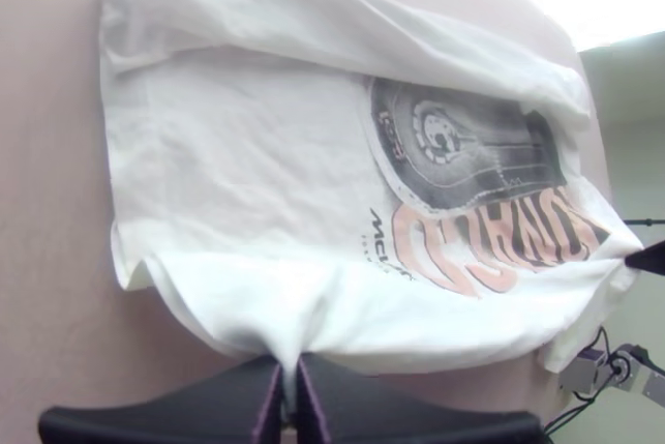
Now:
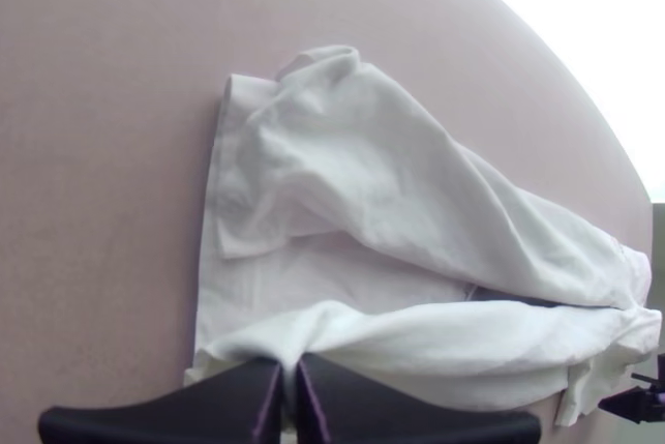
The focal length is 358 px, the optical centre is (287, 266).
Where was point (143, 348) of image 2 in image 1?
[67, 176]
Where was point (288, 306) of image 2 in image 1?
[183, 104]
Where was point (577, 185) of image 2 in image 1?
[465, 7]
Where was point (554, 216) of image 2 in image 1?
[440, 21]
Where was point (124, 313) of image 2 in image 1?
[48, 152]
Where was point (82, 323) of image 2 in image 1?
[15, 174]
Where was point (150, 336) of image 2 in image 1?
[72, 164]
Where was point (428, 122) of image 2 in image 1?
out of view
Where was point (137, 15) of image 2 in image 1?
out of view
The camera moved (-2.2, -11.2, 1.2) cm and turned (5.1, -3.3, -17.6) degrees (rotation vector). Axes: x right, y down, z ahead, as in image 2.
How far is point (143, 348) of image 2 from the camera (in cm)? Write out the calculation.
In image 1: (67, 176)
Lens distortion: too large to triangulate
Estimated depth ≈ 17.2 cm
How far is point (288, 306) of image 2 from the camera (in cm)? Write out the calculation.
In image 1: (183, 104)
Lens distortion: too large to triangulate
Estimated depth ≈ 18.9 cm
